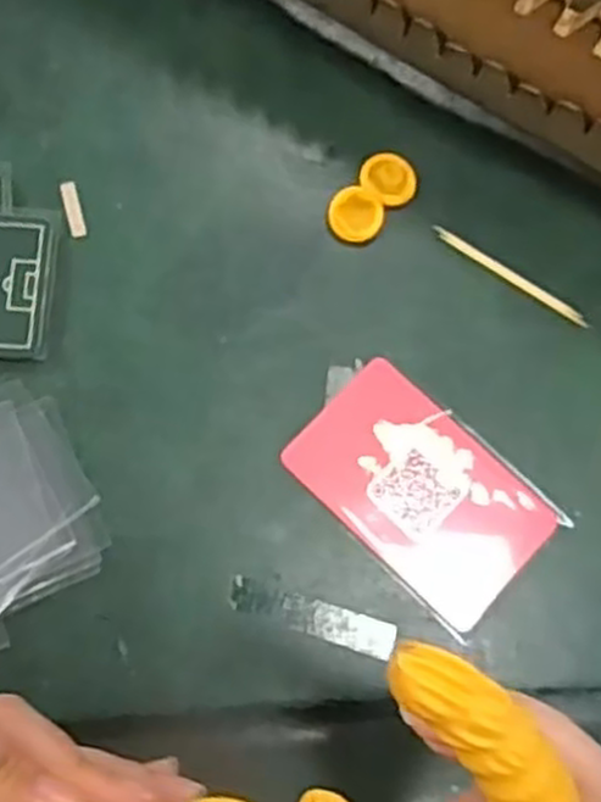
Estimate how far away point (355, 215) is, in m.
0.35
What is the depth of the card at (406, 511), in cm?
32.9
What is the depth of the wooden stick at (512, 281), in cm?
34.5
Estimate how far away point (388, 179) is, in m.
0.35
